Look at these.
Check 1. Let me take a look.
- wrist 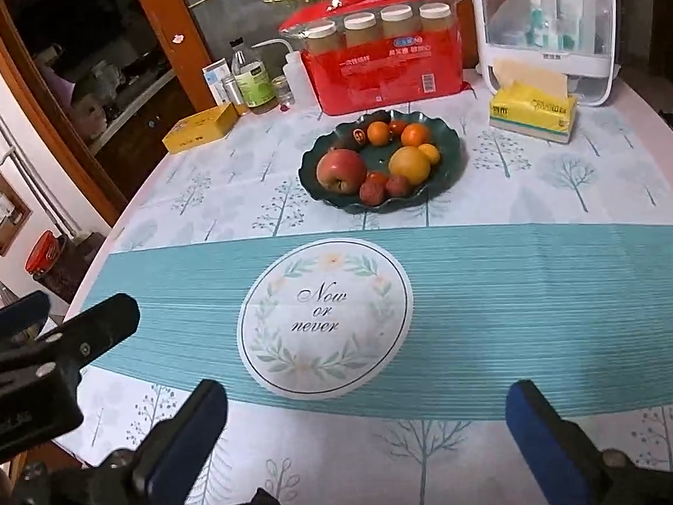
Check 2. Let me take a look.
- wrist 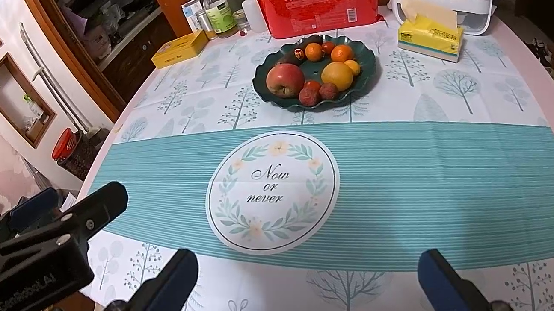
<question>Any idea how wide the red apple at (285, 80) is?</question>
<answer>6.7 cm.</answer>
